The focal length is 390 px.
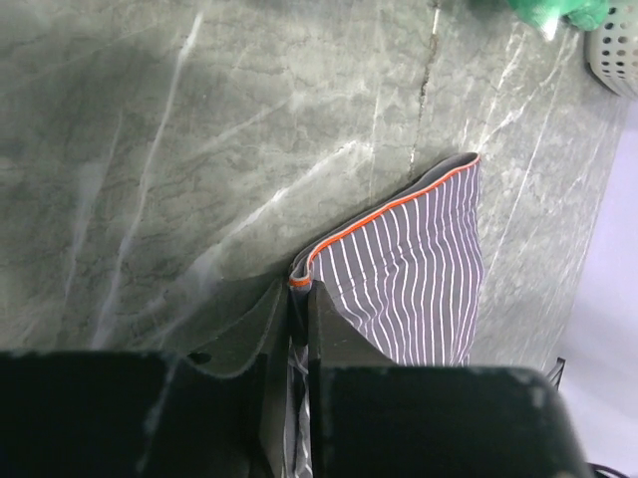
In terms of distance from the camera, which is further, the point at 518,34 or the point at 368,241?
the point at 518,34

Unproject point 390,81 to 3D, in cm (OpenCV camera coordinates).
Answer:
(3.2, -7.1, 17.1)

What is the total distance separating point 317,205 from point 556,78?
0.955 ft

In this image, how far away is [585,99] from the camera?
1.333 feet

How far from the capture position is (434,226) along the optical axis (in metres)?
0.214

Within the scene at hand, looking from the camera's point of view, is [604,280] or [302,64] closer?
[302,64]

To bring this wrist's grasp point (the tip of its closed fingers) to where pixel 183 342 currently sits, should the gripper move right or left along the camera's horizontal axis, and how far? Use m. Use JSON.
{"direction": "left", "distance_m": 0.038}

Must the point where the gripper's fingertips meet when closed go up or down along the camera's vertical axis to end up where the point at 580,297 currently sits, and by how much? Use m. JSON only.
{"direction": "down", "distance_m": 0.083}

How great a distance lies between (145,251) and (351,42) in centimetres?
10.8

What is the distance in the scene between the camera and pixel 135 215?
107 millimetres

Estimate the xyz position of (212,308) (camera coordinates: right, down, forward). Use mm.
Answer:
(-36, 23, 133)

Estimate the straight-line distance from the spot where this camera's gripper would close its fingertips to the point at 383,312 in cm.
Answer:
6.2

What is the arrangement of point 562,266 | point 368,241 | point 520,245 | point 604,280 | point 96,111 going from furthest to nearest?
1. point 604,280
2. point 562,266
3. point 520,245
4. point 368,241
5. point 96,111

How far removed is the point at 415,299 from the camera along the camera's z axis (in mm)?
214

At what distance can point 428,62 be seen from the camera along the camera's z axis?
0.617 feet

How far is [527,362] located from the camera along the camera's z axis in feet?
1.685

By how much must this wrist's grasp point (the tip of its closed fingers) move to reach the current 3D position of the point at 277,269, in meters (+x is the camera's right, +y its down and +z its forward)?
(-0.009, -0.007, 0.001)

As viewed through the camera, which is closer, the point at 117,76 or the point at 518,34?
the point at 117,76

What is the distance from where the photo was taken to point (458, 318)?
251mm

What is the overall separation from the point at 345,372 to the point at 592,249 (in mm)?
797

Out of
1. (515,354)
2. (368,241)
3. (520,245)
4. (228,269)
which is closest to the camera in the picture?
(228,269)

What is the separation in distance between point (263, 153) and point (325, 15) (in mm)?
55

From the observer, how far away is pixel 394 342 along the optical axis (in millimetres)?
208

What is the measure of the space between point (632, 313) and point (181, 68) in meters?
0.798

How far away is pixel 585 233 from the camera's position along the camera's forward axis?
589 mm

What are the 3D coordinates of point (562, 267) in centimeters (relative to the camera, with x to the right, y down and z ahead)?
(33.2, 3.5, 52.3)

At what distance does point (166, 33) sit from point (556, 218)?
458 mm
